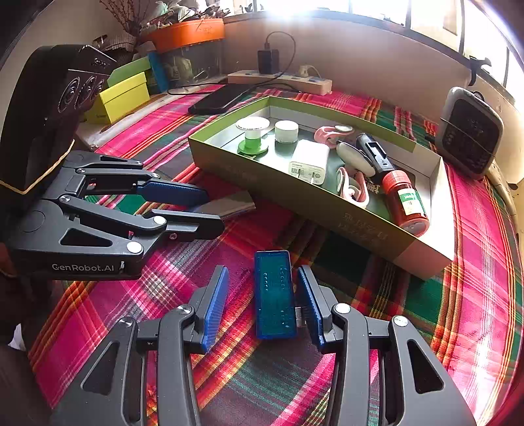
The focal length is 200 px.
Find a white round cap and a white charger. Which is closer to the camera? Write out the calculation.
White round cap: at (286, 130), depth ≈ 20.6 cm
White charger: at (308, 164), depth ≈ 16.3 cm
Depths: 16.3 < 20.6
Closer: white charger
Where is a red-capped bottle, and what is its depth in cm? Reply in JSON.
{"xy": [404, 204], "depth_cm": 12.3}
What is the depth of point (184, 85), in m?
0.477
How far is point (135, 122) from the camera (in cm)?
34.1
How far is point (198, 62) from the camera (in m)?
0.455
